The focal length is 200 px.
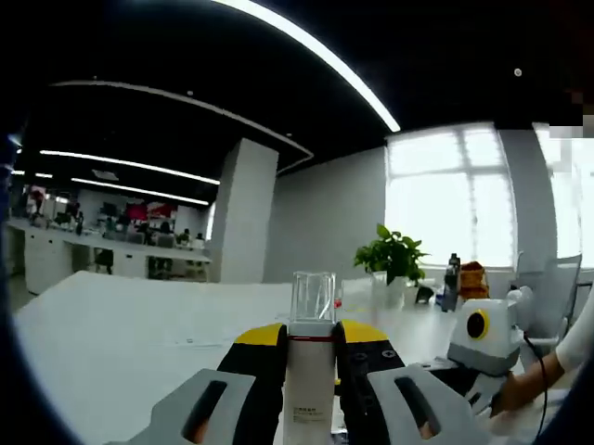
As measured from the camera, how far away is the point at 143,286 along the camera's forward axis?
532 mm

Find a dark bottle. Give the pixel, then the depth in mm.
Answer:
(452, 280), 623 mm

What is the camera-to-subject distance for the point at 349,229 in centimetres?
266.8

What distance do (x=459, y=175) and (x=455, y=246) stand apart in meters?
0.823

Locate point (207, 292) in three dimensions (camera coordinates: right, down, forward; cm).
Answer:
(-39.6, 23.8, 69.7)

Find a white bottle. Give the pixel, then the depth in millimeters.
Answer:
[310, 380], 91 millimeters

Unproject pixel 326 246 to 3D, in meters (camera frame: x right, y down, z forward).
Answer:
(0.305, 0.187, 2.907)

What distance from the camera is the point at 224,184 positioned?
2.845 metres

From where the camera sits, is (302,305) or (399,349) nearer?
(302,305)

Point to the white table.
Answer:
(121, 343)

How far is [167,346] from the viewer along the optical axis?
25.3 cm

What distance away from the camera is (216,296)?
672mm

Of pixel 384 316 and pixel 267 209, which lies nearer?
pixel 384 316

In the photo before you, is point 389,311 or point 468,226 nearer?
point 389,311

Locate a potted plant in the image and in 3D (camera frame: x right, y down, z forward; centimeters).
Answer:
[392, 255], at (40.5, 10.2, 85.4)

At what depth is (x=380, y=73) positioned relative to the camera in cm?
146.8

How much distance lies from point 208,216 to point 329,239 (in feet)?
11.569

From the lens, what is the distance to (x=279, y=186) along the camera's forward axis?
3.962 meters

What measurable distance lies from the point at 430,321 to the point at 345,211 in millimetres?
2315

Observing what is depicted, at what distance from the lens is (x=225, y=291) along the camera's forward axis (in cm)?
77.0

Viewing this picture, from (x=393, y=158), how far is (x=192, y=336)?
274.2cm
